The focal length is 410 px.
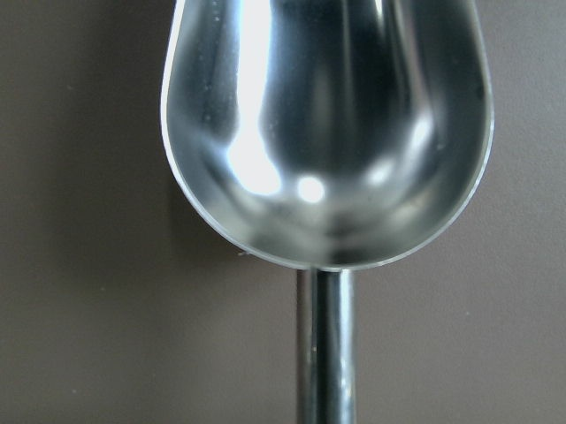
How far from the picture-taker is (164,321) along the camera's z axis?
0.17 meters

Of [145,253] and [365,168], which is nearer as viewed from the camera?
[365,168]

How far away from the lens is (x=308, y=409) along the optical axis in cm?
11.7

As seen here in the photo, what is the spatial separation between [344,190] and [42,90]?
11.9 centimetres

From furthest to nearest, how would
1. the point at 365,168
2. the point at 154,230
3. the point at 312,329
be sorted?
1. the point at 154,230
2. the point at 365,168
3. the point at 312,329

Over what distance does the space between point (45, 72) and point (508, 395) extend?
230mm

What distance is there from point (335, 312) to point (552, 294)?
115mm

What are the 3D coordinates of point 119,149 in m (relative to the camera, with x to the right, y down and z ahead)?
(-0.063, -0.024, 0.158)

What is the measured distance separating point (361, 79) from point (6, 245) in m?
0.15

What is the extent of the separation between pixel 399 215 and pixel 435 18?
72 mm

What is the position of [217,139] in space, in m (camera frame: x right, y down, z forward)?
(-0.021, -0.023, 0.132)

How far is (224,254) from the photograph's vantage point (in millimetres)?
164

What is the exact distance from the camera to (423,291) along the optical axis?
169 mm

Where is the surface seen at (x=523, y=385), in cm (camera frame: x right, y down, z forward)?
(10.4, 7.6, 17.6)

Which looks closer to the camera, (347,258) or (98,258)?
(347,258)

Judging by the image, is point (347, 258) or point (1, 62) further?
point (1, 62)

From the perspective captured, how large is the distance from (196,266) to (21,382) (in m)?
0.09

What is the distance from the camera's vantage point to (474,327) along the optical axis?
0.565ft

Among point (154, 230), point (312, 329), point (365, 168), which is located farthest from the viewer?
point (154, 230)

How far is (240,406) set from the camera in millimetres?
172

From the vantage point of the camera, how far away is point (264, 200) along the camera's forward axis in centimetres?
13.4

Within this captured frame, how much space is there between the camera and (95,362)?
168mm

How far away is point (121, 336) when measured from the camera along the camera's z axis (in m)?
0.17
